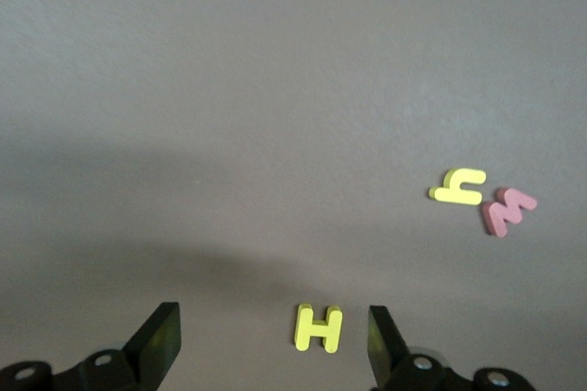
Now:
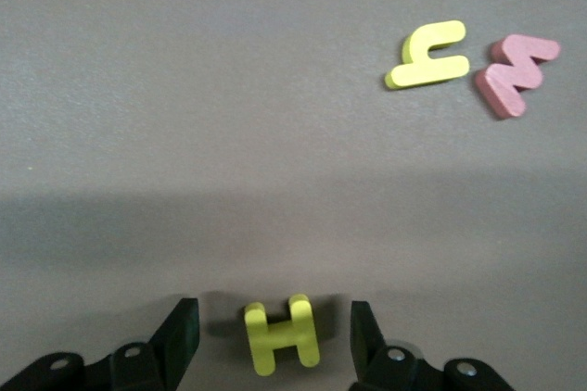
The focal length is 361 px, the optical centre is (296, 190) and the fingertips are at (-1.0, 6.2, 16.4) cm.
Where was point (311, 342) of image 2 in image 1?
[335, 337]
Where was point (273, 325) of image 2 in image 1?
[315, 321]
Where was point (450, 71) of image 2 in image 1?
[469, 199]
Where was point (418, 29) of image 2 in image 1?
[458, 169]
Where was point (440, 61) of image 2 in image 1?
[465, 192]
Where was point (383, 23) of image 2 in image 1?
[437, 158]
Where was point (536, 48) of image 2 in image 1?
[523, 200]
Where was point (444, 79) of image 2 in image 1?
[464, 203]
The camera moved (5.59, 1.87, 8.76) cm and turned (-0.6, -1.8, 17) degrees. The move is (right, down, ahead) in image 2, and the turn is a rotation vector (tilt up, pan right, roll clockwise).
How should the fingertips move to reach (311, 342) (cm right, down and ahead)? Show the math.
In image 1: (335, 337)
Lens distortion: small
Corrected for the turn = (335, 337) rotated by (0.6, 1.8, -17) degrees = (387, 314)
Shift in x = 387 − 311 = 76 px
Pixels from centre = 387 − 296 = 91 px
Depth = (focal length × move right − pixels from centre × move ahead) / shift = (361 × 5.59 − 91 × 8.76) / 76 = (2017.99 − 797.16) / 76 = 1220.83 / 76 = 16.1 cm
Right of the camera = (x − centre x) × depth / focal length = (311 − 296) × 16.1 / 361 = 0.7 cm
Down from the camera = (y − centre y) × depth / focal length = (342 − 190) × 16.1 / 361 = 6.8 cm
From the fingertips = (right, down, depth) − fingertips = (0.7, 6.8, 16.1) − (-1.0, 6.2, 16.4) = (1.7, 0.6, -0.3) cm
Between the fingers? yes
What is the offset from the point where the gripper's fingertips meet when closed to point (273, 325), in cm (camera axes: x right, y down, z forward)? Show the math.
In image 1: (315, 321)
Lens distortion: small
Corrected for the turn = (315, 321) rotated by (0.6, 1.8, -17) degrees = (363, 304)
Shift in x = 363 − 273 = 90 px
Pixels from centre = 363 − 296 = 67 px
Depth = (focal length × move right − pixels from centre × move ahead) / shift = (361 × 5.59 − 67 × 8.76) / 90 = (2017.99 − 586.92) / 90 = 1431.07 / 90 = 15.9 cm
Right of the camera = (x − centre x) × depth / focal length = (273 − 296) × 15.9 / 361 = -1.0 cm
Down from the camera = (y − centre y) × depth / focal length = (325 − 190) × 15.9 / 361 = 5.9 cm
From the fingertips = (right, down, depth) − fingertips = (-1.0, 5.9, 15.9) − (-1.0, 6.2, 16.4) = (0.0, -0.3, -0.5) cm
Between the fingers? yes
